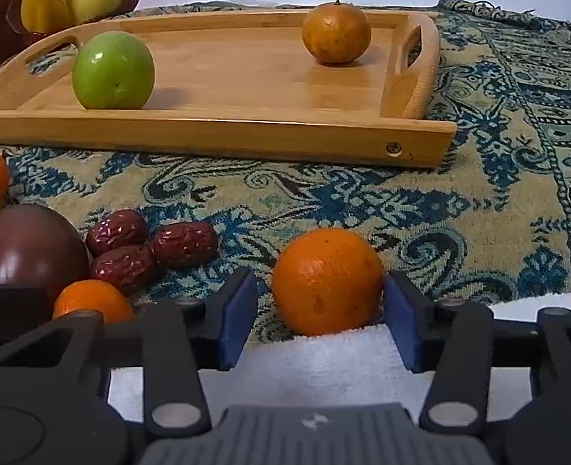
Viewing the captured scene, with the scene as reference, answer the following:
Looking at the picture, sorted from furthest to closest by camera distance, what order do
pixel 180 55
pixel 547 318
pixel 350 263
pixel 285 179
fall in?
1. pixel 180 55
2. pixel 285 179
3. pixel 350 263
4. pixel 547 318

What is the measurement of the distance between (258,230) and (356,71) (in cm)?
17.8

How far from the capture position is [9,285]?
15.5 cm

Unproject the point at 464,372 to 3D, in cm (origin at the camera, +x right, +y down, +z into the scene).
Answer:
(2.8, 2.3, 7.1)

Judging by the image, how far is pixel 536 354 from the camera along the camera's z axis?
0.082 metres

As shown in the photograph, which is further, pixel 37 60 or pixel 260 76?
pixel 37 60

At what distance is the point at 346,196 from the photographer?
0.239m

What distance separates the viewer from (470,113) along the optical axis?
0.291 m

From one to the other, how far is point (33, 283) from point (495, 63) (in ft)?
1.244

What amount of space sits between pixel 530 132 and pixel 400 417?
26.8 centimetres

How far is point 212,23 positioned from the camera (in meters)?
0.469

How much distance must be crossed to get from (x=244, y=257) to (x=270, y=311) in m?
0.034

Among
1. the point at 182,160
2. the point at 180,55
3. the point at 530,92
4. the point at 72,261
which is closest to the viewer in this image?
the point at 72,261

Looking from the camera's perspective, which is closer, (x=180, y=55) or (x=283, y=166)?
(x=283, y=166)

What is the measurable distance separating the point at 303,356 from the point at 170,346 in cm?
7.5

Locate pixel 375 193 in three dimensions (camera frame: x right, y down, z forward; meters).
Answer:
(0.046, -0.019, 0.238)

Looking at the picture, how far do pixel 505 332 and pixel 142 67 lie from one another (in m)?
0.271

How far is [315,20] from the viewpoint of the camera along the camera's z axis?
0.338 metres

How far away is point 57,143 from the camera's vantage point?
0.301 m

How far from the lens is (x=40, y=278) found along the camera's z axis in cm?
17.8

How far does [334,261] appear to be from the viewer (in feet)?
0.462

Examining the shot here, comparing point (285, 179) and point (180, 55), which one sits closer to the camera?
point (285, 179)

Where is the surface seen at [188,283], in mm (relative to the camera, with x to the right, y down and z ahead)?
(-43, 23, 208)
